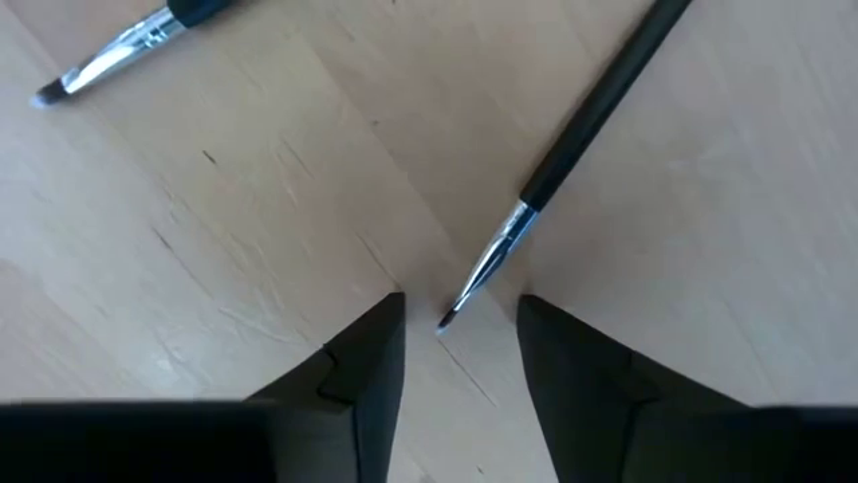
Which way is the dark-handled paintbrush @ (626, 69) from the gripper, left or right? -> Right.
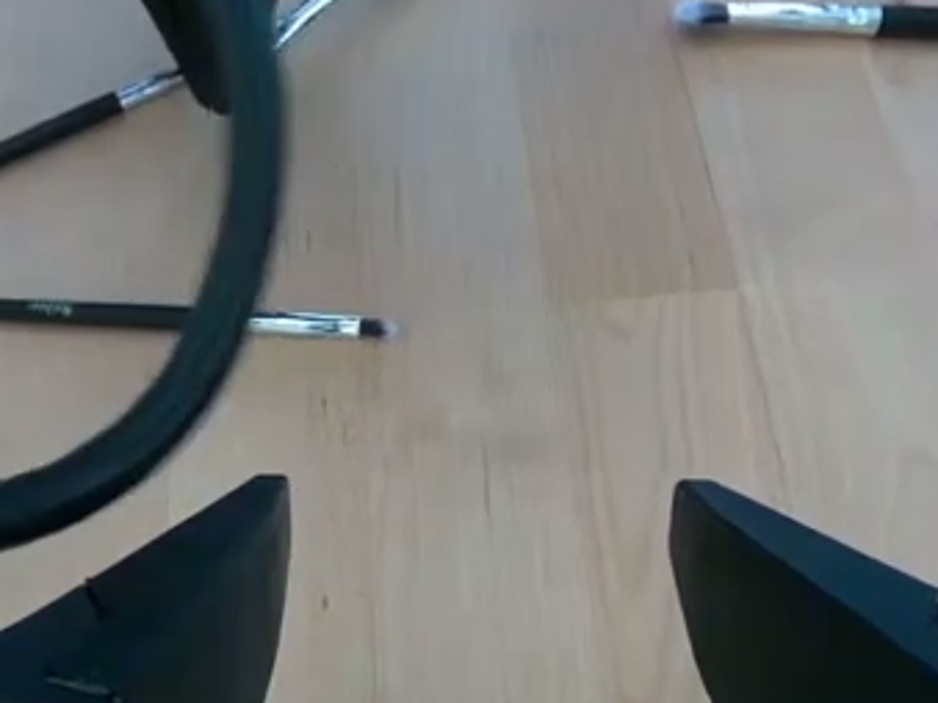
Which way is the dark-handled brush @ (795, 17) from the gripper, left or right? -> Right.
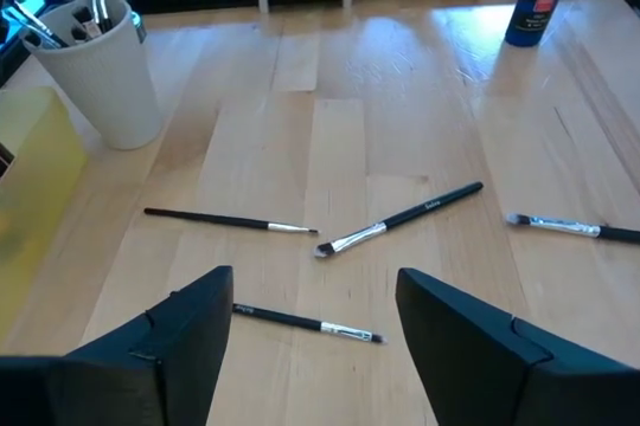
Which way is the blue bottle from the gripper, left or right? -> Right.
